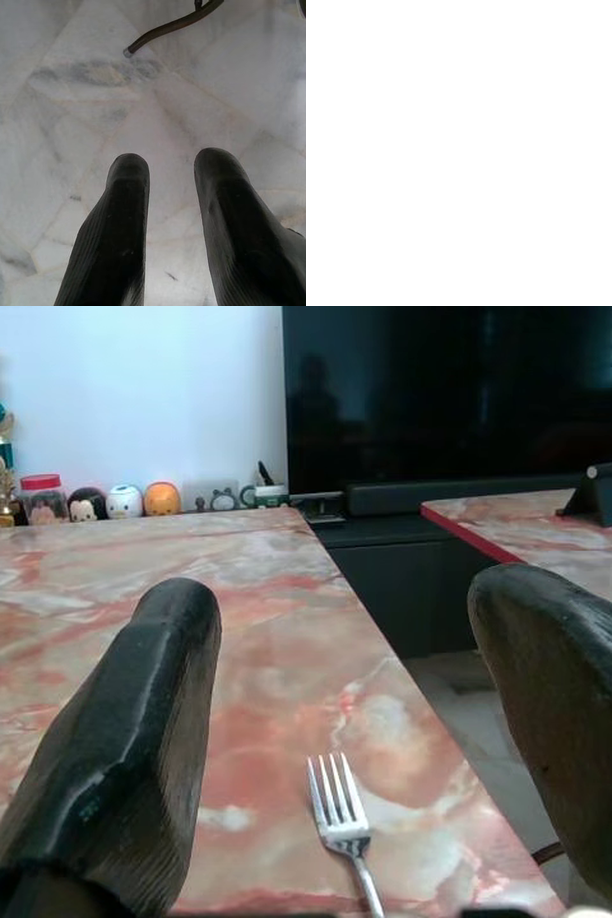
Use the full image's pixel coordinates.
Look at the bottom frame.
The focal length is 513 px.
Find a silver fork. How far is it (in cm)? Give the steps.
Pixel: (343, 817)
Opposite edges: (323, 845), (370, 829)
Size in the image = sqrt((370 - 323)^2 + (845 - 829)^2) = 50 px
Actual size: about 2.5 cm
Depth = focal length * actual size / size in the image = 513 * 2.5 / 50 = 25.6 cm
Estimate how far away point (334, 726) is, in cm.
33.0
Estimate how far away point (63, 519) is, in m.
1.378
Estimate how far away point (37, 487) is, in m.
1.305
